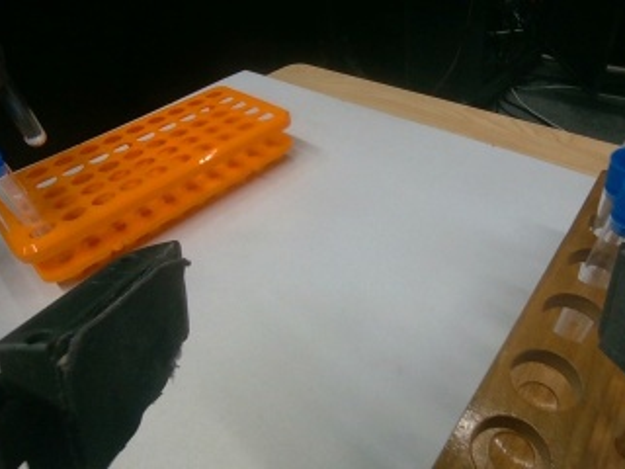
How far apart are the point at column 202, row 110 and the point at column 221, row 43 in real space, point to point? roughly 101.1 cm
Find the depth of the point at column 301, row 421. roughly 22.8 cm
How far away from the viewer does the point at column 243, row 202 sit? roughly 38.8 cm
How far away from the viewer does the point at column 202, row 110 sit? roughly 44.0 cm
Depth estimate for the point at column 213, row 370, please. roughly 26.2 cm
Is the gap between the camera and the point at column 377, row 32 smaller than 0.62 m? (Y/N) N
